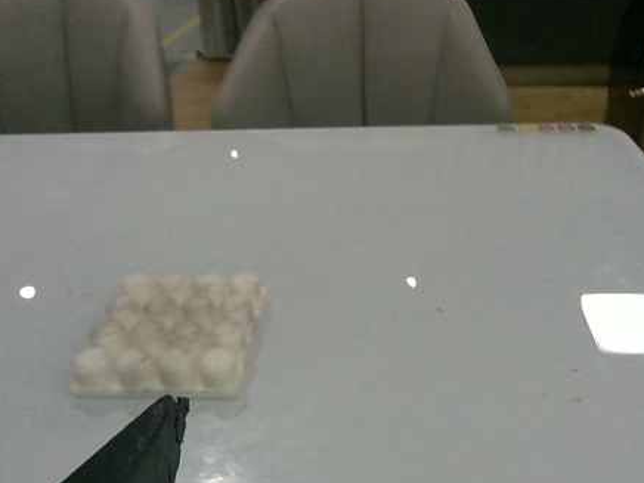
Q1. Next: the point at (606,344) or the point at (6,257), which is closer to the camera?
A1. The point at (606,344)

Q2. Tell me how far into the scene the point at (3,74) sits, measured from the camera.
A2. 107.0 centimetres

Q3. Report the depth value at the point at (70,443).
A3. 40.6 centimetres

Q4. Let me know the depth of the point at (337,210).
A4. 68.2 centimetres

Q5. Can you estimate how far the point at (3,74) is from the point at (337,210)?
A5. 74.0 centimetres

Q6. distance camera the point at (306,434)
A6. 40.5 centimetres

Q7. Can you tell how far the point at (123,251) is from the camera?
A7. 62.1 centimetres

